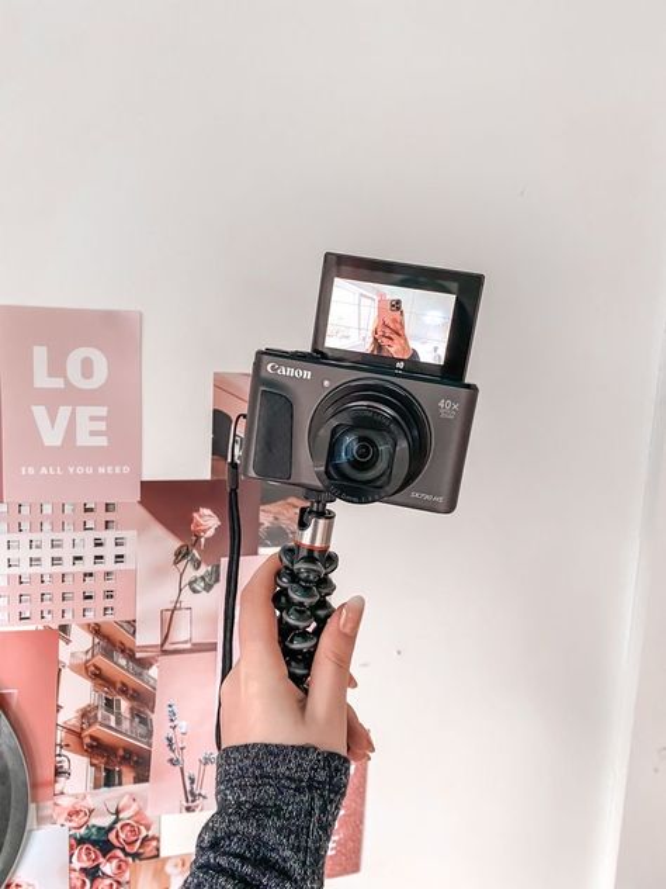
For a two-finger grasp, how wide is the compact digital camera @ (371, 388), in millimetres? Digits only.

108

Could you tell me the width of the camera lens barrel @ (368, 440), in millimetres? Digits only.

58

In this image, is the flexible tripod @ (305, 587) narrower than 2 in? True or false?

True

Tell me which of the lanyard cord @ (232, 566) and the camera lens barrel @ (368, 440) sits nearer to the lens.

camera lens barrel

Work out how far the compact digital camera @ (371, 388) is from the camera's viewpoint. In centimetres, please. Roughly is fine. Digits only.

53

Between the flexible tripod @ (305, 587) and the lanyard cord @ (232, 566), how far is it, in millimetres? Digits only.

71

